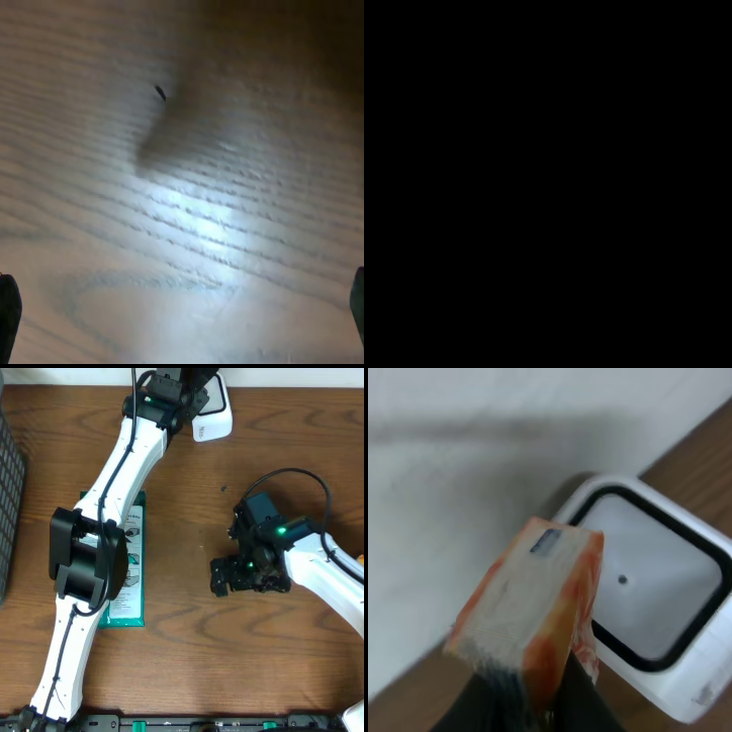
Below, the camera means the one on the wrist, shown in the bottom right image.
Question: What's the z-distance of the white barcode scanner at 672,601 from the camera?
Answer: 17.0 cm

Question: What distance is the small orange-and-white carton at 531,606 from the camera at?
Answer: 7.7 cm

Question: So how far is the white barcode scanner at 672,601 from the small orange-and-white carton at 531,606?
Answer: 11.5 cm

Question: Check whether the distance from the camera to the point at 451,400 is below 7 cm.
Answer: No

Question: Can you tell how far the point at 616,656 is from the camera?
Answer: 16.8 cm

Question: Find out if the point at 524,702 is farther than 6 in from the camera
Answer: No

